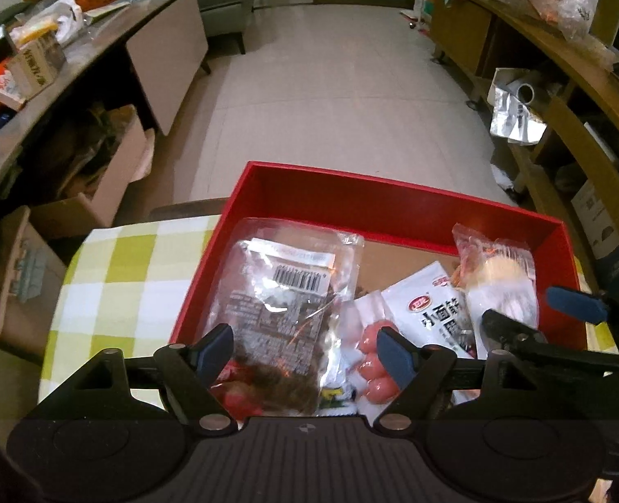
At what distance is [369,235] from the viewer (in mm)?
272

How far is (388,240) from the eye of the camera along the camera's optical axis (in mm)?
269

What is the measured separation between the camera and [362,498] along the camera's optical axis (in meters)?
0.04

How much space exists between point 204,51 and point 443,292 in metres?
1.09

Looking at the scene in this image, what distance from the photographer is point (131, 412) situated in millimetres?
55

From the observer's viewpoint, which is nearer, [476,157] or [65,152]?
[65,152]

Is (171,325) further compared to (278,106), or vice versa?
(278,106)

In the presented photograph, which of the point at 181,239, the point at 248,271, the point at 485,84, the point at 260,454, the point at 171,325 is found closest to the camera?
the point at 260,454

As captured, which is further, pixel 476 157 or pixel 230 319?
pixel 476 157

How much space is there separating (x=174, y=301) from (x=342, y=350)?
0.15 meters

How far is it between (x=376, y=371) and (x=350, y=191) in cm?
13.6

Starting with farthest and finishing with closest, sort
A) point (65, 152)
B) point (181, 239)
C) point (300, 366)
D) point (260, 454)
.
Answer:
point (65, 152) > point (181, 239) > point (300, 366) > point (260, 454)

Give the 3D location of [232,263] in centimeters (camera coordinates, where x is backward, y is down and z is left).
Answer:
(-19.6, 0.8, 5.0)

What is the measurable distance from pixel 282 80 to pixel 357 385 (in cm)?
101.6

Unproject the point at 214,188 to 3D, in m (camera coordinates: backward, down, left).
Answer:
(-0.673, -0.146, 0.217)

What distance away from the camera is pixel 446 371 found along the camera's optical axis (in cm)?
8.1

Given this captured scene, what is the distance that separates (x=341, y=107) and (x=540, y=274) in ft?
2.47

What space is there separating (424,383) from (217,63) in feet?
4.39

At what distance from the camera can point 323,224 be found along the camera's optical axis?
277 mm

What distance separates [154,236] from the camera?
285 millimetres

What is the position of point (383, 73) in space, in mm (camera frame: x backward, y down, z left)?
(-949, -647, -268)

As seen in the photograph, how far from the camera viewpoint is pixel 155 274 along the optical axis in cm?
26.2

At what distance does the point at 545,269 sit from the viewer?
212mm
